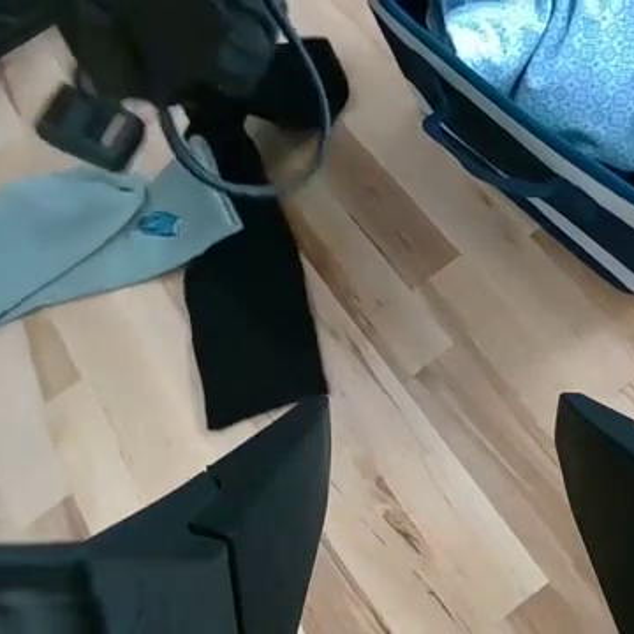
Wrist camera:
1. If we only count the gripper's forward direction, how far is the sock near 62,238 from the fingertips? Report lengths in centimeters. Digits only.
34.0
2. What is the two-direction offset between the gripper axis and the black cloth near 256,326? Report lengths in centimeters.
left 11.1, then down 9.1
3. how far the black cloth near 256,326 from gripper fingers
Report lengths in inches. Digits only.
12.4
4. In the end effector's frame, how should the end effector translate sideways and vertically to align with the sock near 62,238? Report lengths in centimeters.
left 27.3, then down 4.1
